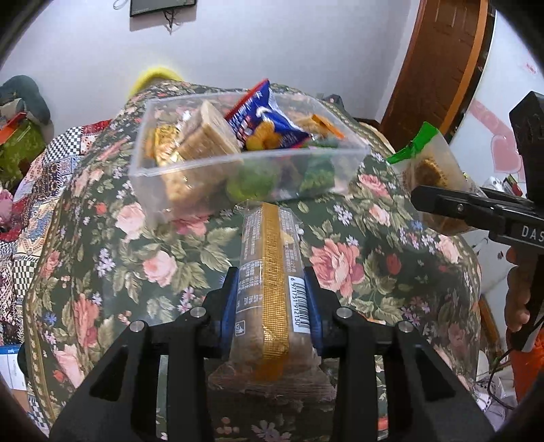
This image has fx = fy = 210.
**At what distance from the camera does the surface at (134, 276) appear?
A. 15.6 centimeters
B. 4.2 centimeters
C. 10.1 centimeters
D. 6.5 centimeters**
A.

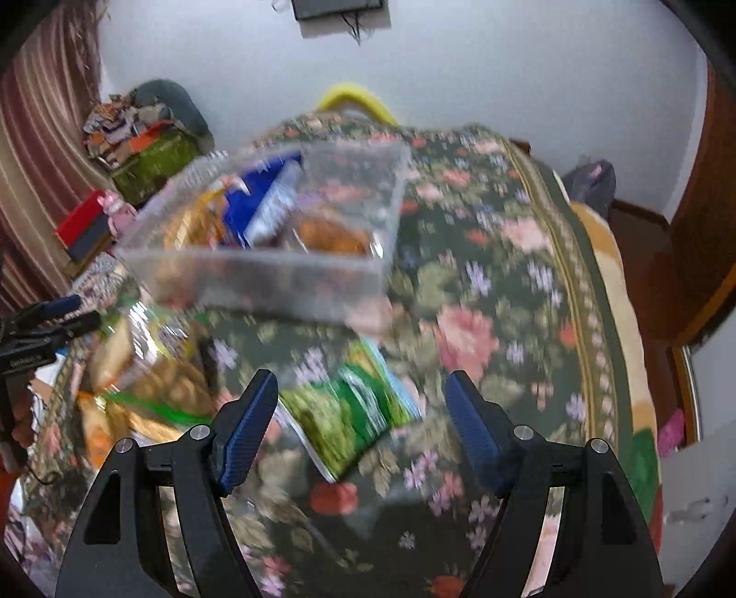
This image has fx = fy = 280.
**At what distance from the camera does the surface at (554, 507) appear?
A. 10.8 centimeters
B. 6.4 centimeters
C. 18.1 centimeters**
A.

